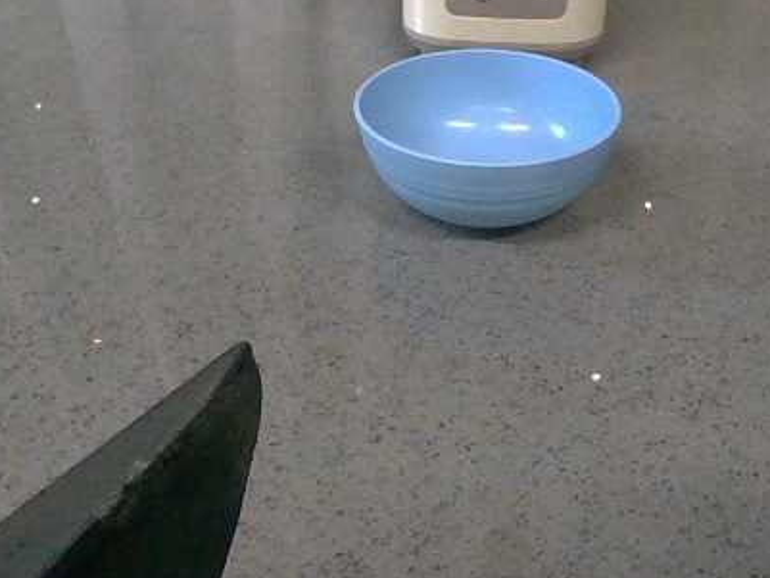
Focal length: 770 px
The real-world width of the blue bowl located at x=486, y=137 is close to 12 cm.
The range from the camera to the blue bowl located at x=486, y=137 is 46 cm.
